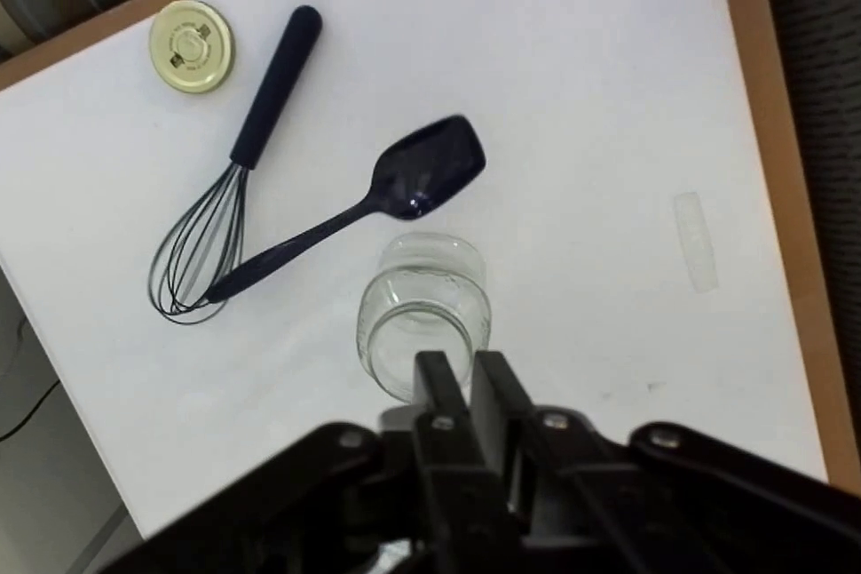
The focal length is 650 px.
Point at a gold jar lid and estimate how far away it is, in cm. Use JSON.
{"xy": [191, 36], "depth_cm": 49.7}
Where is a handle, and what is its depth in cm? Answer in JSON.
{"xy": [297, 29], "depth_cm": 47.4}
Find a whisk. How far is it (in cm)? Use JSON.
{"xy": [194, 260], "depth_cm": 56.3}
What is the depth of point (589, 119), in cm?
47.8
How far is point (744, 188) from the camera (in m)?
0.48
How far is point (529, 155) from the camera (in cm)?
49.2
